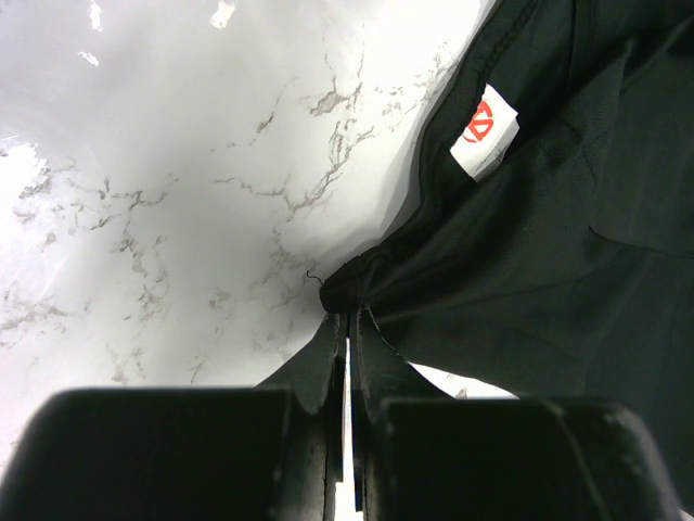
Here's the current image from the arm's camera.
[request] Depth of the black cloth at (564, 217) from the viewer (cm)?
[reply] 18.4 cm
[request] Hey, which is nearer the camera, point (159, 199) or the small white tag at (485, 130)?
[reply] point (159, 199)
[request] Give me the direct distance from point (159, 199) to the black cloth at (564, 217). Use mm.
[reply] 160 mm
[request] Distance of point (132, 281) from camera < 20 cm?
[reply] yep
